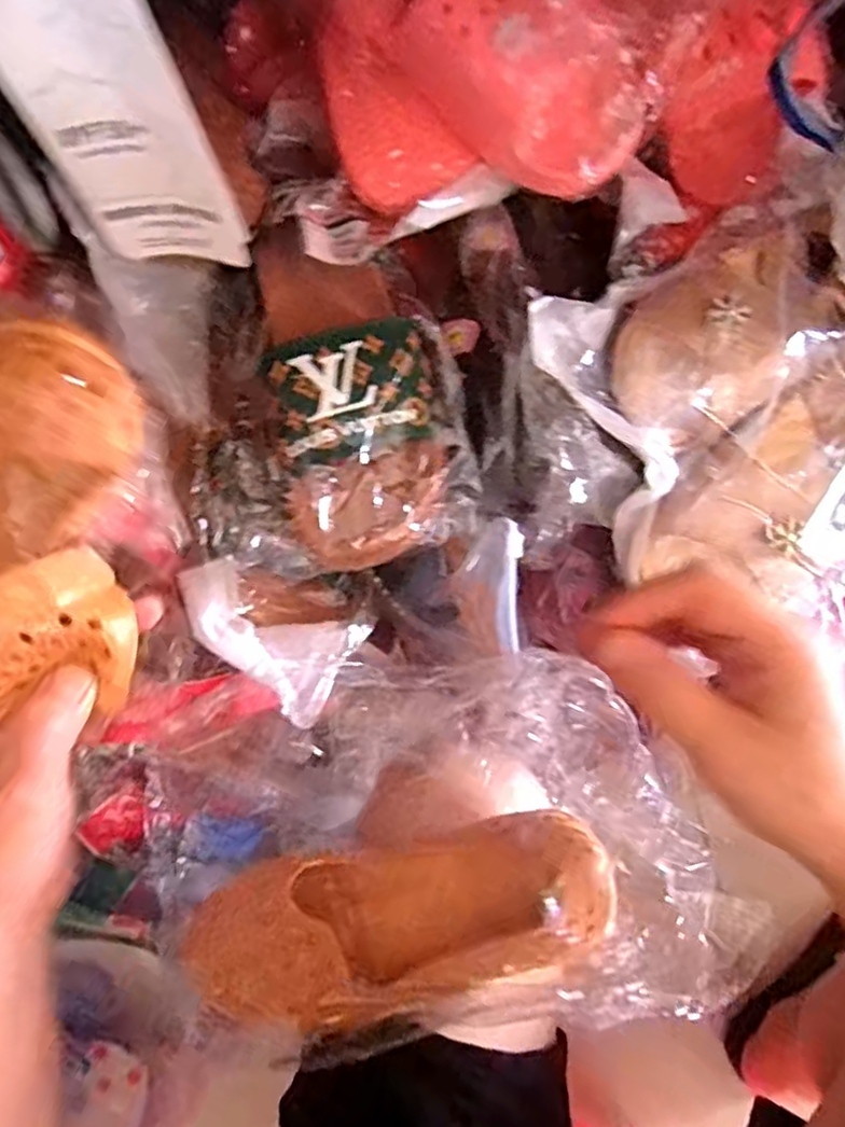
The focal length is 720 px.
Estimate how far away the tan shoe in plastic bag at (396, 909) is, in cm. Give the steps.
Edges: (184, 968), (616, 887)
Physical span ~ 21.0 cm
Span in the image = sqrt((616 - 184)**2 + (968 - 887)**2) = 440 px
Depth = focal length * physical span / span in the image = 720 * 21.0 / 440 = 34.4 cm
